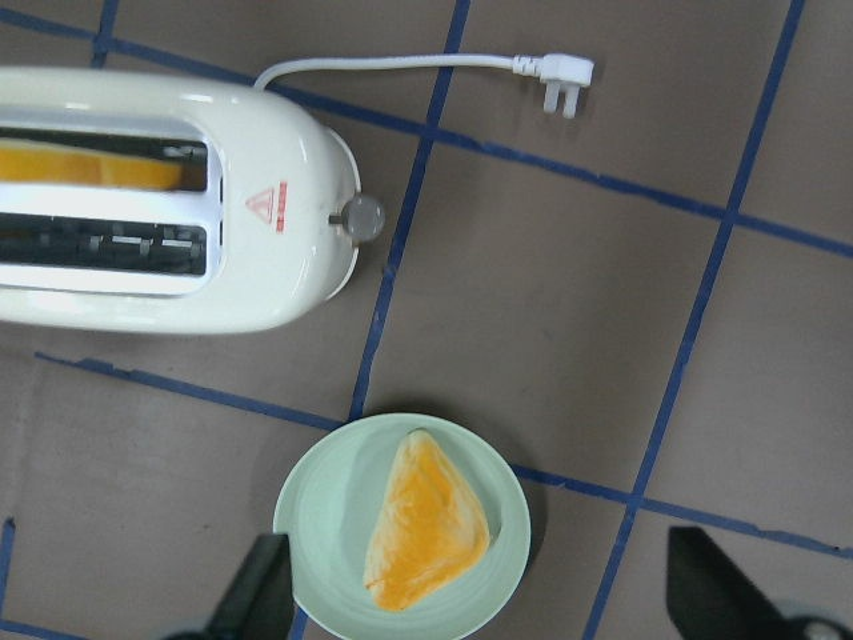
how far do the fingers have to go forward to get to the pale green plate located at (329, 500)
Answer: Something like 12.1 inches.
Need to know: does aligning with the pale green plate require a leftward move of the jaws? Yes or no?
Answer: yes
